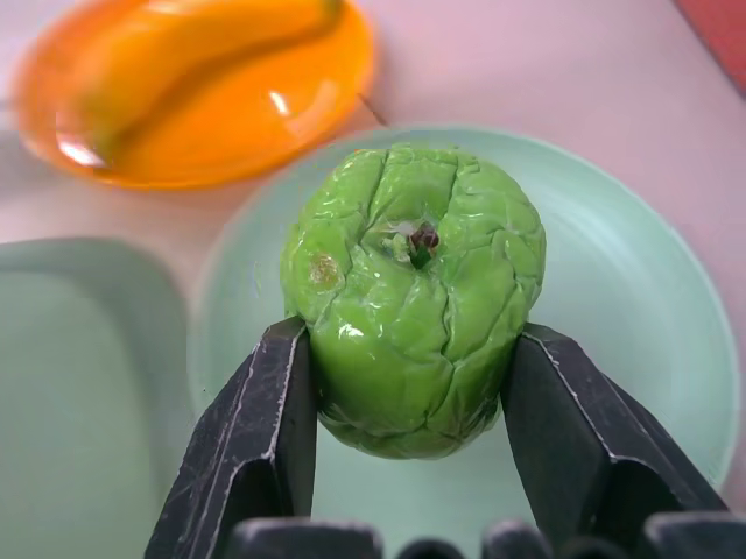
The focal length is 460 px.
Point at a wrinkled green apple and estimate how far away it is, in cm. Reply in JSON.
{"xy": [414, 297], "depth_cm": 7.8}
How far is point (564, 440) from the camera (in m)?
0.067
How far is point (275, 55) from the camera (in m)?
0.273
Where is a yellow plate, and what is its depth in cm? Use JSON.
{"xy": [297, 112], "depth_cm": 24.9}
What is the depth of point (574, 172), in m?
0.211
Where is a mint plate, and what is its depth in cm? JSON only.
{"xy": [628, 302], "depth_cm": 18.7}
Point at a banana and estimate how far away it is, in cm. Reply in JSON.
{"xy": [187, 47], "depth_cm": 25.4}
